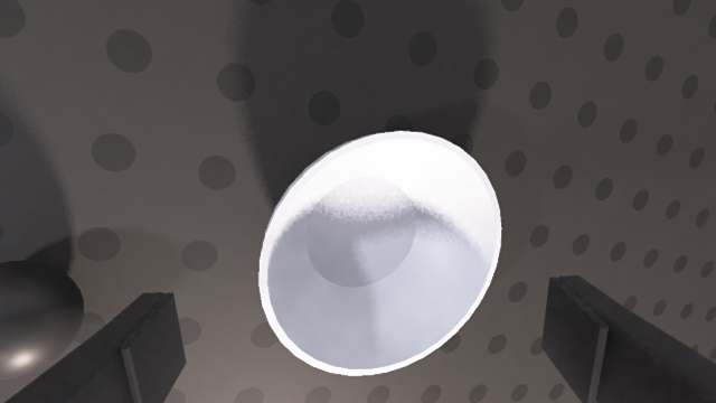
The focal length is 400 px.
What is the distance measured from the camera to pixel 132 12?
5.59 inches

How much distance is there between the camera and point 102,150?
15.1 cm

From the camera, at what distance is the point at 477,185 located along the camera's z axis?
0.175 m

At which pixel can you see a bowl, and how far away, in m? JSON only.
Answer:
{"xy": [379, 252], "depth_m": 0.203}

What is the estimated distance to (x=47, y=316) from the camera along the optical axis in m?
0.131

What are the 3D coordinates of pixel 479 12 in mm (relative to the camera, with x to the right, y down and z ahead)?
(58, -90, 188)

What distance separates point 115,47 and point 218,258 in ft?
0.302

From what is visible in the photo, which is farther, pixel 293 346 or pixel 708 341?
pixel 708 341

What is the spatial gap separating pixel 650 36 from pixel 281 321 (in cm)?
25.7

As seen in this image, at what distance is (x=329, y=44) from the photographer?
0.169m

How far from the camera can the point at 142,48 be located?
14.6cm

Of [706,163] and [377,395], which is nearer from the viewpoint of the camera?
[377,395]

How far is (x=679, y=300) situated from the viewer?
322 millimetres

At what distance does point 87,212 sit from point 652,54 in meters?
0.305

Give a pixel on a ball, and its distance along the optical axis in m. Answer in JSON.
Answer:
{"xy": [36, 316], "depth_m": 0.128}

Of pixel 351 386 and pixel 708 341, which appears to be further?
pixel 708 341

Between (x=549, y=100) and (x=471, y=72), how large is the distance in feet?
0.179

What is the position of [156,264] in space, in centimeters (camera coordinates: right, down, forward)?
(-8.7, 2.7, 17.0)

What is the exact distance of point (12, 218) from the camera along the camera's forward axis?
5.80 inches
